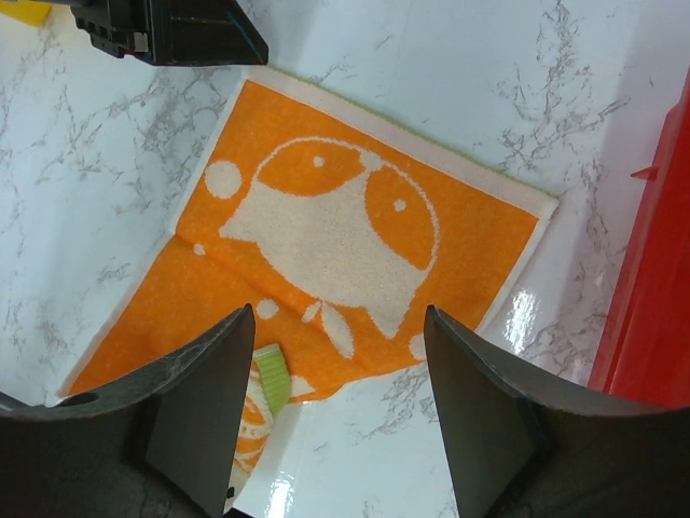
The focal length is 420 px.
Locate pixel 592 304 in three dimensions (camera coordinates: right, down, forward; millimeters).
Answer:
(153, 27, 256)

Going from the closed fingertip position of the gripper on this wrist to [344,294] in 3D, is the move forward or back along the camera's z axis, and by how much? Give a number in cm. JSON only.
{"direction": "forward", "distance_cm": 15.2}

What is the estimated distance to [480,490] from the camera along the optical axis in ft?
0.300

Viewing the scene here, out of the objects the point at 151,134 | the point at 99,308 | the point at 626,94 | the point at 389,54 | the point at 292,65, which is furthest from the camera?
the point at 99,308

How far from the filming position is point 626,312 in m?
0.185

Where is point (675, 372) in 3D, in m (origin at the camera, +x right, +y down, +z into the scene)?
(0.192, 0.065, 0.241)

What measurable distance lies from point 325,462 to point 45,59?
418mm

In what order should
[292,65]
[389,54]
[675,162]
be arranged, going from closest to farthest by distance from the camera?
[675,162] < [389,54] < [292,65]

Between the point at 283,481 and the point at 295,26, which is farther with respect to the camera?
the point at 283,481

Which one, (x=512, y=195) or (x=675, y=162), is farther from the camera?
(x=512, y=195)

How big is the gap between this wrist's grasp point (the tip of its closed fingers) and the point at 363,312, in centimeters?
14.9

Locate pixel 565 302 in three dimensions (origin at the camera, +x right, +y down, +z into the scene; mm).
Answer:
(138, 26, 260)

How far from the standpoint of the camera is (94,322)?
371mm

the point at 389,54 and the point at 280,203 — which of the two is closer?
the point at 389,54

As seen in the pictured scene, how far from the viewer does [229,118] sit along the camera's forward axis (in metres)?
0.321

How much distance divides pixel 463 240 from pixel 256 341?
0.535 feet

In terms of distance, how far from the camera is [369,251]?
294 millimetres

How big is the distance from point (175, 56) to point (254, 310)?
0.574 ft

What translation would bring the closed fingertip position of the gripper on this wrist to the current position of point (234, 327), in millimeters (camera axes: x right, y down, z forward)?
(-30, -1, -25)

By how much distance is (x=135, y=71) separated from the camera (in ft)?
1.129

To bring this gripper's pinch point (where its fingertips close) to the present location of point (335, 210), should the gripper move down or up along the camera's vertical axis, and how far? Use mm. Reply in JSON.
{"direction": "up", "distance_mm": 55}

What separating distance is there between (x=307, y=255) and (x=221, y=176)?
93 millimetres

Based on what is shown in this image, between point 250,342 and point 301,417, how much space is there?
193mm

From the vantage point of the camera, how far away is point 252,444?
0.951 feet

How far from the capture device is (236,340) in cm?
12.4

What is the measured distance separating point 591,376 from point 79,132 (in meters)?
0.437

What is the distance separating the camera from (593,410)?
0.063 m
